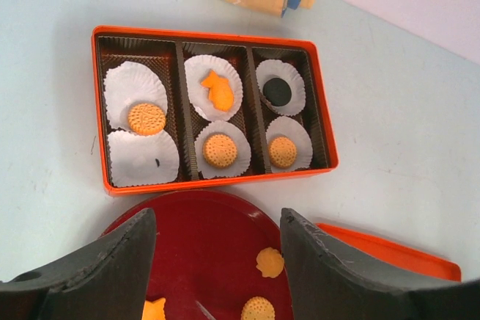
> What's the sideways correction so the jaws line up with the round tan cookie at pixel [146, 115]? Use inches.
3.7 in to the left.
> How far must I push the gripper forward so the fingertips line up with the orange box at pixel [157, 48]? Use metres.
0.321 m.
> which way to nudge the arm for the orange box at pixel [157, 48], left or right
Left.
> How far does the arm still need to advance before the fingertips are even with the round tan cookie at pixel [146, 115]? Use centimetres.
24.0 cm.
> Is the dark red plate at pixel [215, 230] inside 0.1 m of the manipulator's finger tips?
No.
